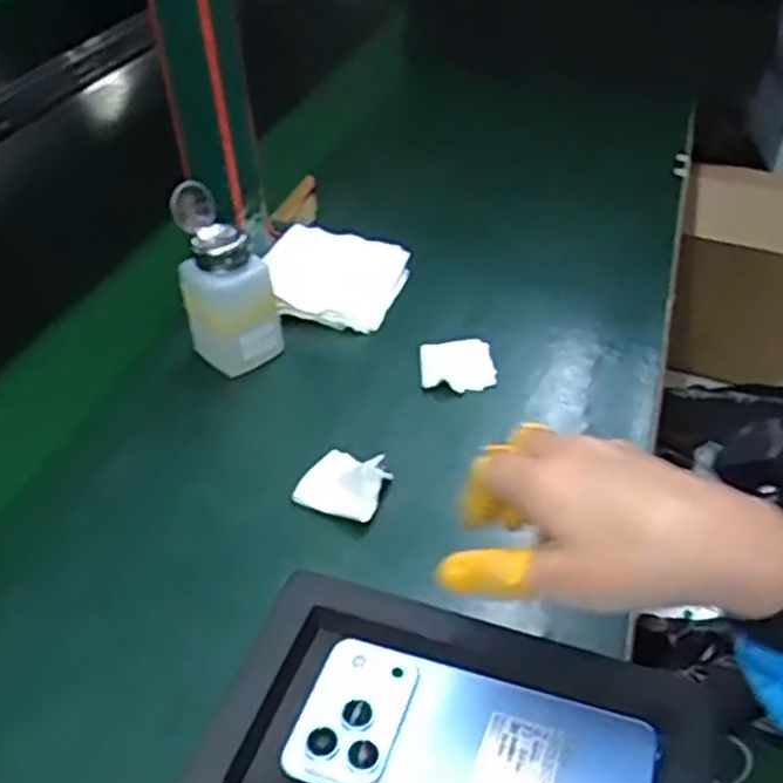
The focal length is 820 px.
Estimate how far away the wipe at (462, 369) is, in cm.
62.0
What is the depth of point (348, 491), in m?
0.510
